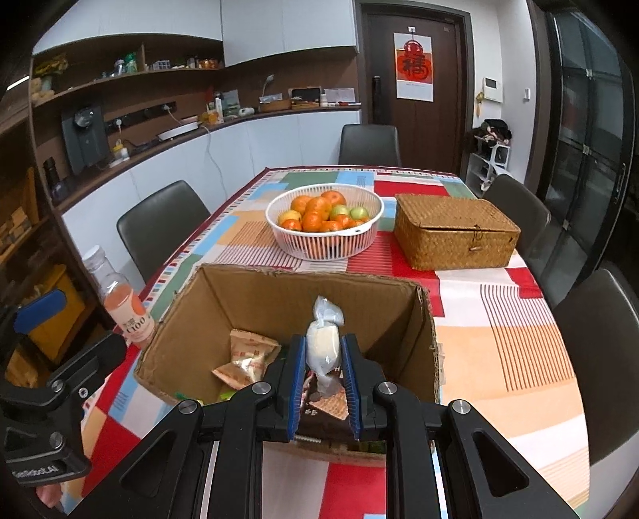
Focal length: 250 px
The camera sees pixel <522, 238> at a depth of 50 cm.
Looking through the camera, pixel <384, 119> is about 185 cm away.
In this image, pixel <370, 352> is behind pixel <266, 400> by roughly 22 cm.
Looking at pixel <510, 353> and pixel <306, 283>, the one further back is pixel <510, 353>.
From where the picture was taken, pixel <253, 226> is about 62 cm away.
